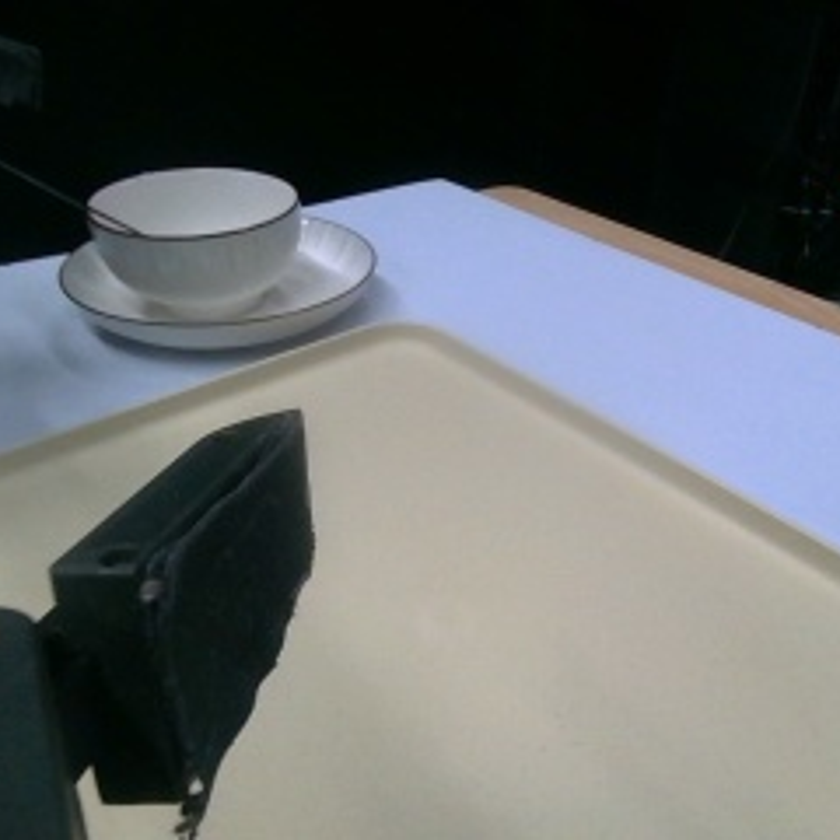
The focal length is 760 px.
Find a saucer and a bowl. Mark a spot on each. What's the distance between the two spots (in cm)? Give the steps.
Saucer: at (316, 288), depth ≈ 47.9 cm
Bowl: at (204, 208), depth ≈ 47.6 cm
Gap across the image ≈ 8.6 cm
Depth gap = 47.9 - 47.6 = 0.3 cm
Total distance = √(gap across the image² + depth gap²) = √(8.6² + 0.3²) = 8.6 cm
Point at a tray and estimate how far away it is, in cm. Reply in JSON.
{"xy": [589, 659], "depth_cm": 26.8}
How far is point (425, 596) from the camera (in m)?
0.287
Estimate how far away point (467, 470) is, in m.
0.353
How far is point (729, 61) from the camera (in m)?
1.527
